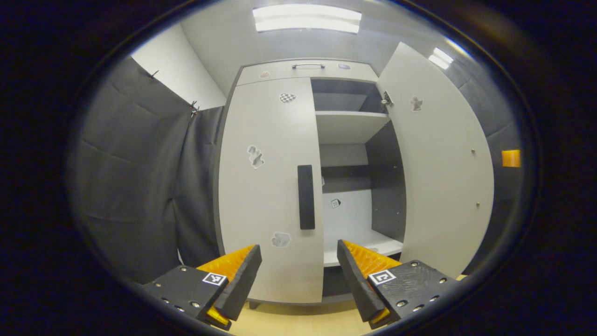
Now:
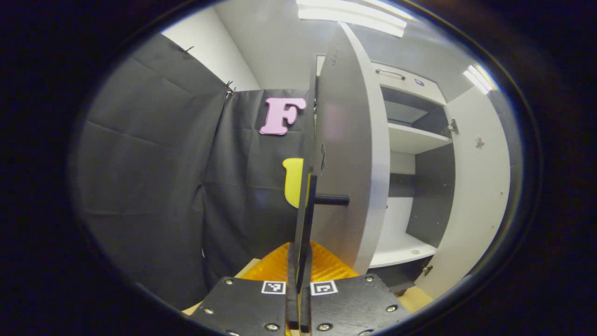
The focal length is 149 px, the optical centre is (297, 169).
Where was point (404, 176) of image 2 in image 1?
[358, 167]
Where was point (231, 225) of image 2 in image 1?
[201, 235]
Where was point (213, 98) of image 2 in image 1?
[179, 118]
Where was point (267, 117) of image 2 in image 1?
[224, 132]
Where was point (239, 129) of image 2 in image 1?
[201, 144]
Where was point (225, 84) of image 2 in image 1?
[190, 104]
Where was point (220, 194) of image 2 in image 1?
[189, 206]
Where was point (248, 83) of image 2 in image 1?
[213, 100]
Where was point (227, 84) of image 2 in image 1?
[192, 104]
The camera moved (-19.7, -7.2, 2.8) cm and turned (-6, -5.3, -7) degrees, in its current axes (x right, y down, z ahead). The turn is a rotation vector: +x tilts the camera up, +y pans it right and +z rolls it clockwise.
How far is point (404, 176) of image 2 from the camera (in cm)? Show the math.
Match in image 1: (358, 167)
Lens distortion: too large to triangulate
Depth by eye ≈ 58.0 cm
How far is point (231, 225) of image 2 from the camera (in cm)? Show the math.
Match in image 1: (201, 235)
Lens distortion: too large to triangulate
Depth by eye ≈ 84.9 cm
